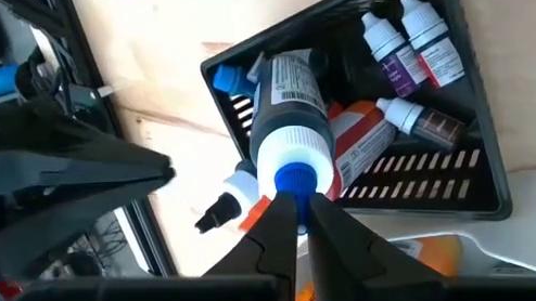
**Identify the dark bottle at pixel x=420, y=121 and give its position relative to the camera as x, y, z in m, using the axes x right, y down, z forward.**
(0.080, -0.015, 0.187)

